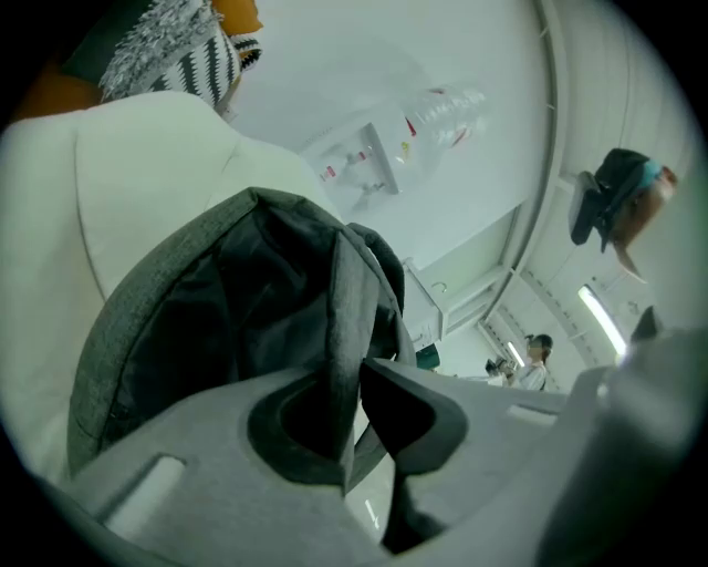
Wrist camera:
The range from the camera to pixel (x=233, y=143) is 0.6 ft.
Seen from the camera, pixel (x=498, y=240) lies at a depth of 6.3 ft.
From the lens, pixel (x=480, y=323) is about 12.9 ft away.
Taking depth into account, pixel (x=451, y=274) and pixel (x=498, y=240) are 3.0 ft apart.
